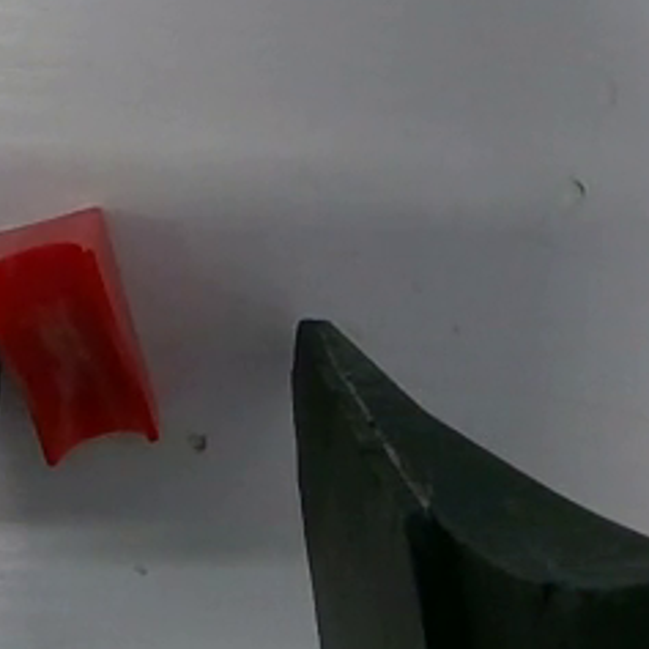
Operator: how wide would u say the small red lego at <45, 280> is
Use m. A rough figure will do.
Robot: Approximately 0.02 m.
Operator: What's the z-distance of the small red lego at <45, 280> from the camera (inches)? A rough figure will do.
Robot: Approximately 5 in.
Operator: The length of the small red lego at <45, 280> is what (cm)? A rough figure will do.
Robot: Approximately 3 cm.
